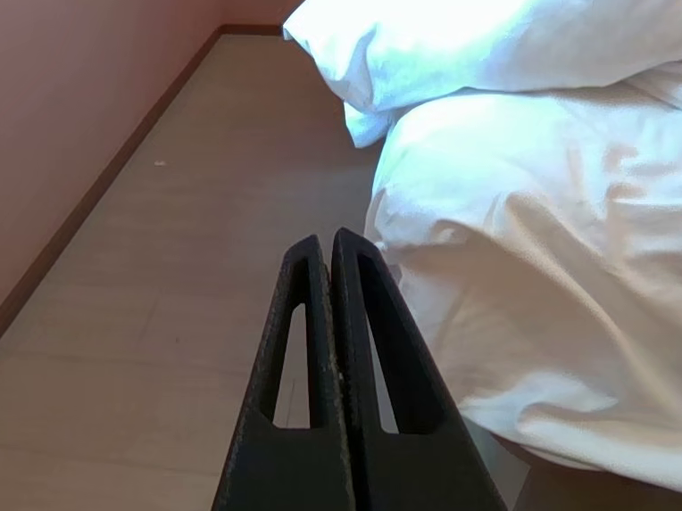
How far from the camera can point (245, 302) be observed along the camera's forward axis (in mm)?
1112

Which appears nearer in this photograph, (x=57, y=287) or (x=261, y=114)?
(x=57, y=287)

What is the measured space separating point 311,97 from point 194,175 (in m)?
0.573

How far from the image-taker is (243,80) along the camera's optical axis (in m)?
1.961

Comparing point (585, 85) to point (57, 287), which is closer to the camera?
point (585, 85)

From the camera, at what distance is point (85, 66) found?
1288mm

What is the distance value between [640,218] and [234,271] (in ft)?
2.828

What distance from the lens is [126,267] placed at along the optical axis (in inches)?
45.92

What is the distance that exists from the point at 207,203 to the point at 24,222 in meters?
0.423

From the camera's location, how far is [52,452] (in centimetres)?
81.7

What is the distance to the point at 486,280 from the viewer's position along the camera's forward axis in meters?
0.464

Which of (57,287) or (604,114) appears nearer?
(604,114)

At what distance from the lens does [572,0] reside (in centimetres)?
44.7

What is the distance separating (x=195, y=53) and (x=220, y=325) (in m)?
1.384

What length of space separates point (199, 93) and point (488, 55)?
5.066 feet

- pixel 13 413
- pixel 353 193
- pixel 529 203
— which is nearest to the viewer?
pixel 529 203

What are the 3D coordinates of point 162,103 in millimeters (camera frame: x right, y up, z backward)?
(-549, 472, -1759)

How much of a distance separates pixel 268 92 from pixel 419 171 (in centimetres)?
152.6

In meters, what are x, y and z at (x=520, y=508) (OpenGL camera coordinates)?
(0.214, -0.303, -0.703)

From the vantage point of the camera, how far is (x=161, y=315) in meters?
1.067

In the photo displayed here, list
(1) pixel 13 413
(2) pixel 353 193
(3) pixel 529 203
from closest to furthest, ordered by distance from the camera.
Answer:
(3) pixel 529 203 → (1) pixel 13 413 → (2) pixel 353 193

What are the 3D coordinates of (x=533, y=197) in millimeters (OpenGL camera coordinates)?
(136, 41, -430)

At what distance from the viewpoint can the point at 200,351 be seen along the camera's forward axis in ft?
3.287
